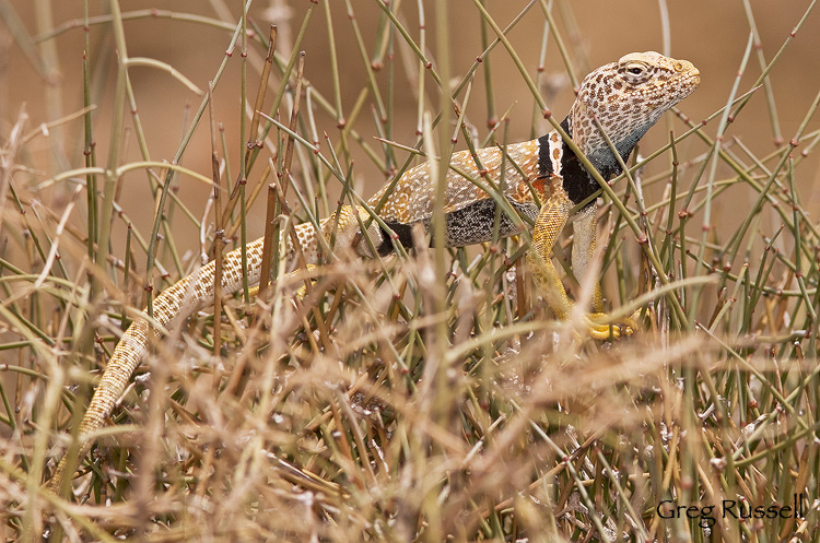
Measured from the camera, the collared lizard at (464, 209) is 332 mm away.
